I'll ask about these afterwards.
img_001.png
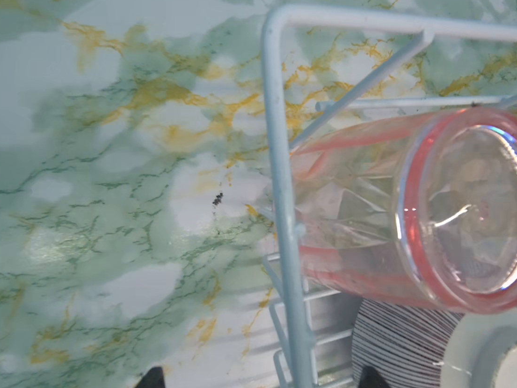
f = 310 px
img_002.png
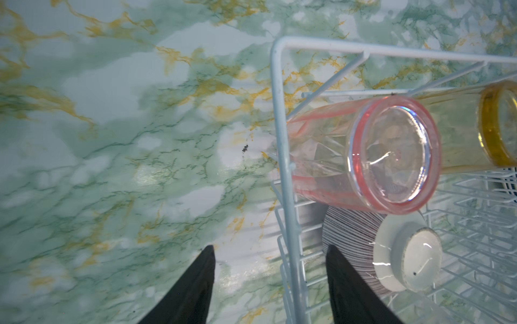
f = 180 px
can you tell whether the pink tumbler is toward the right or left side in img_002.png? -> right
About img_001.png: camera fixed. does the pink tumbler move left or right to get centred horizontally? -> left
